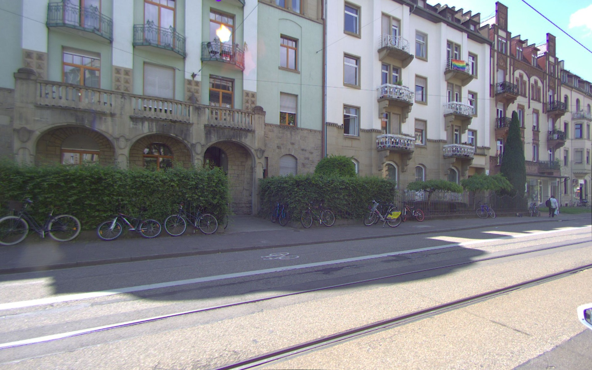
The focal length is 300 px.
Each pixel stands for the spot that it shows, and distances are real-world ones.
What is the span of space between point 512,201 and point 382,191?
14.1 meters

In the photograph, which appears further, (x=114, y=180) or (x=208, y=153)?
(x=208, y=153)

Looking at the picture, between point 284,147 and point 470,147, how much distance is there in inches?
703

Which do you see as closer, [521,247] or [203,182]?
[521,247]

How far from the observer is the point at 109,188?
8.96 m

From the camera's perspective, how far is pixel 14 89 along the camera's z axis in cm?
1090

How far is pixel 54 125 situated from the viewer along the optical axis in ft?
40.8

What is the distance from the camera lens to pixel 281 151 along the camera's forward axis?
61.1ft

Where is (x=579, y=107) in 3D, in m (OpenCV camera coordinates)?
(38.97, -10.69, 42.08)

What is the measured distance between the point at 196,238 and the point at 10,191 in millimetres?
4769

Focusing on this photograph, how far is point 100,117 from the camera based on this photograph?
480 inches

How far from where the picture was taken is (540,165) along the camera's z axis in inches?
1423

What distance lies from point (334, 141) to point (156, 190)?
43.8 feet

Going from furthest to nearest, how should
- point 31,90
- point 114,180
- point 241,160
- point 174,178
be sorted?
1. point 241,160
2. point 31,90
3. point 174,178
4. point 114,180

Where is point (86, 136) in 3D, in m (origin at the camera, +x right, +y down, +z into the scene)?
(-9.32, -2.13, 13.37)

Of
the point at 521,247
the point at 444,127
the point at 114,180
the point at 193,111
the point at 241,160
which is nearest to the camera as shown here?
the point at 521,247

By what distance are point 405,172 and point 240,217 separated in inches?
589

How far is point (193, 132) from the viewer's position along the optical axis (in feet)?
45.9

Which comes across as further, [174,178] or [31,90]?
[31,90]

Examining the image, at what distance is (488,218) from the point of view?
1696cm

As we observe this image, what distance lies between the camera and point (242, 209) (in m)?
16.7

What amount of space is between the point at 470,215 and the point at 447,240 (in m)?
10.1

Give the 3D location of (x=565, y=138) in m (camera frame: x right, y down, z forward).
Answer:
(35.29, -6.15, 40.06)
